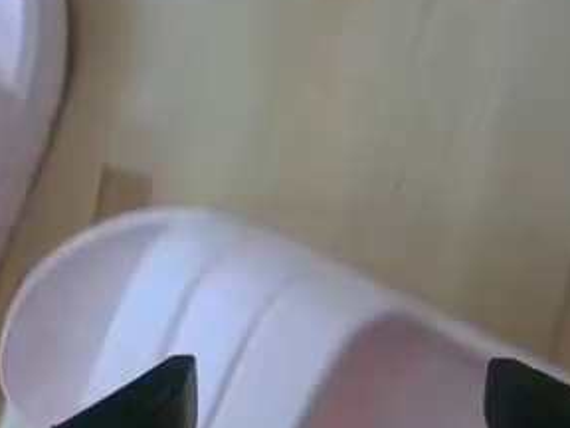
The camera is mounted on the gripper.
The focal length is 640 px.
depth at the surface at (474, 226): 9.0 inches
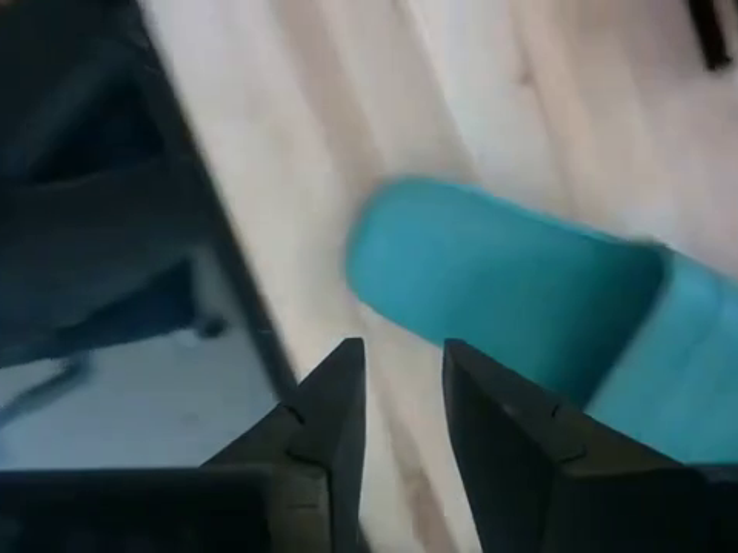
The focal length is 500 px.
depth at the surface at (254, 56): 11.2 inches
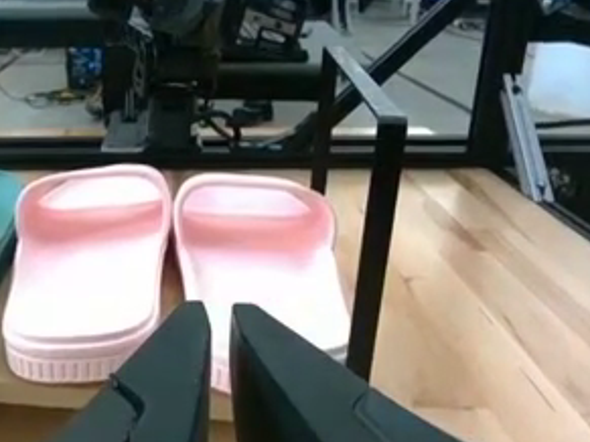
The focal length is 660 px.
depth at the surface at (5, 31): 41.6 inches
